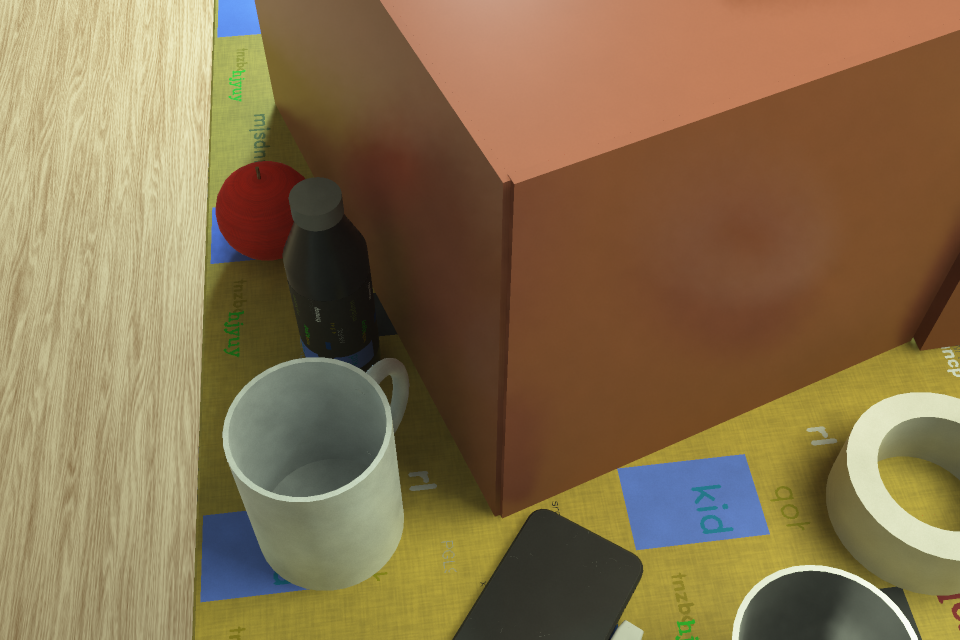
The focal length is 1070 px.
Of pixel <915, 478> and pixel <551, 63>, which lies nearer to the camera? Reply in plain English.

Between pixel <551, 63> and pixel <915, 478>, the nearer to the camera turns out to be pixel <551, 63>.

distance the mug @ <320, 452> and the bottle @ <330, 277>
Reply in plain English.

Straight-line distance, the mug @ <320, 452> to the bottle @ <330, 277>: 4.6 inches.

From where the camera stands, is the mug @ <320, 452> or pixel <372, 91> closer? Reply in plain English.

In the comparison between the mug @ <320, 452> and pixel <372, 91>, the closer to the camera is pixel <372, 91>.

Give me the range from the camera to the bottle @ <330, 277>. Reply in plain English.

The bottle @ <330, 277> sits 24.8 inches from the camera.

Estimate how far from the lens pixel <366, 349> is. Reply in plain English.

From where the picture was taken, pixel <366, 349> is about 27.6 inches away.

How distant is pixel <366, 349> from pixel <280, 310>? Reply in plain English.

The straight-line distance between pixel <280, 310> and pixel <366, 349> is 3.7 inches.

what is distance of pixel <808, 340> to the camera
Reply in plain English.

The camera is separated from pixel <808, 340> by 26.3 inches.

